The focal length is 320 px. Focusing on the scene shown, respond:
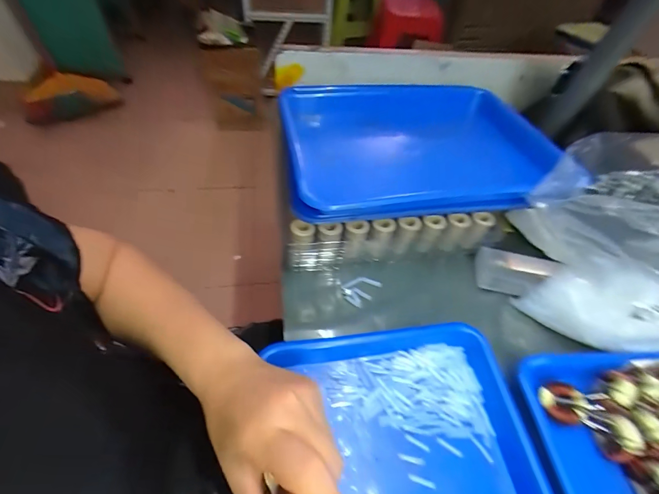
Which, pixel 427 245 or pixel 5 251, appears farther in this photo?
pixel 427 245

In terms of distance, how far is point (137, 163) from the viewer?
5.048ft

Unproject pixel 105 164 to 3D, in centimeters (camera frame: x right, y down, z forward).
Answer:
(-108.7, -40.0, 154.3)

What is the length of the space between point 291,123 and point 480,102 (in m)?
0.29

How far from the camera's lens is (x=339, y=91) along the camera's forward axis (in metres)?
0.45

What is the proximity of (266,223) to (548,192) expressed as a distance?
138.6 cm

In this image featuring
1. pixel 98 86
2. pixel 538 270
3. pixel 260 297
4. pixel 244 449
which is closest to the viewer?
pixel 244 449

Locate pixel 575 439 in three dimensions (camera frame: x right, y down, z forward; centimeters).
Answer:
(24.5, 19.1, 31.7)

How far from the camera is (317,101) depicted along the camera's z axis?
0.45 m

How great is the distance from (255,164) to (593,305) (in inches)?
53.92

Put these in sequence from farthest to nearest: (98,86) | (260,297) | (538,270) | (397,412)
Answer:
(98,86) → (260,297) → (538,270) → (397,412)

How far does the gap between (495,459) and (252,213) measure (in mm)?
1434

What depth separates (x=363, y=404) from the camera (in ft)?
1.04

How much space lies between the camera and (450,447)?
1.002ft

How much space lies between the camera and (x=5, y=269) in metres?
0.21

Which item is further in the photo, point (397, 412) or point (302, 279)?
point (302, 279)

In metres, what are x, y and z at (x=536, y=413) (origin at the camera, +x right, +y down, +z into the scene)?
(0.213, 0.171, 0.328)

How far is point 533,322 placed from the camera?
1.270 ft

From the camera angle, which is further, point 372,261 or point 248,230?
point 248,230

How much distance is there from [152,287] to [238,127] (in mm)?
1401

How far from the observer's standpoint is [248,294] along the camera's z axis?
1155 mm

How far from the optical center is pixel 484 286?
40.0cm

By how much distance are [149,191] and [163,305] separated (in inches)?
56.70
